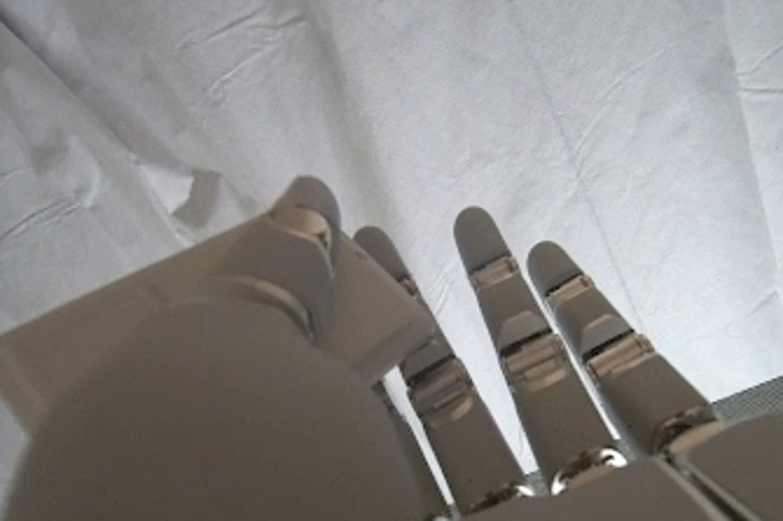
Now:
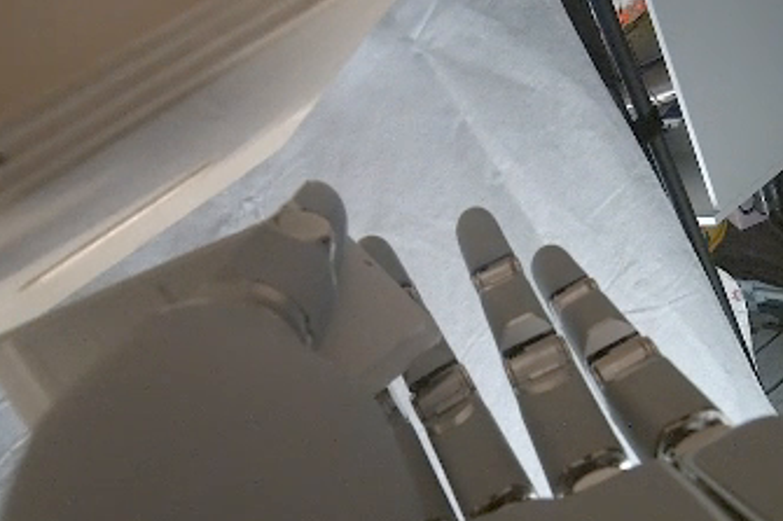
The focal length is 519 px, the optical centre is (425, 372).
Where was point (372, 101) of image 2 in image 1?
out of view
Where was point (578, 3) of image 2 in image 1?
out of view
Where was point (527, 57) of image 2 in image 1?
out of view
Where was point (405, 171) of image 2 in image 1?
out of view
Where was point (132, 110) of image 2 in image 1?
out of view
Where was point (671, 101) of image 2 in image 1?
out of view
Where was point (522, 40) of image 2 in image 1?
out of view
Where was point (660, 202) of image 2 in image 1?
out of view
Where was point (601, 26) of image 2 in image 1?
out of view
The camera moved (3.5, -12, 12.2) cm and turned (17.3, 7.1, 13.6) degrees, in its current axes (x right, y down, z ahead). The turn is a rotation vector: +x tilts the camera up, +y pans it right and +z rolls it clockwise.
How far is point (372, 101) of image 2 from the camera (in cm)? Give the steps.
Same point in image 1: out of view, so can't triangulate
Depth by eye ≈ 48.0 cm
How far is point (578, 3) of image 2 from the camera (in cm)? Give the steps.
Same point in image 1: out of view, so can't triangulate
Depth by eye ≈ 51.6 cm
